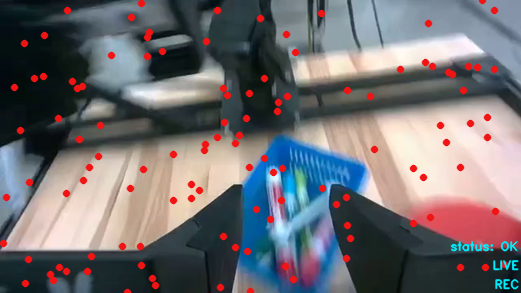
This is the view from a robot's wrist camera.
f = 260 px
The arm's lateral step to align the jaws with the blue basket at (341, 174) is 0.079 metres to the right.
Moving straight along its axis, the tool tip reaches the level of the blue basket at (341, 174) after 0.174 metres.
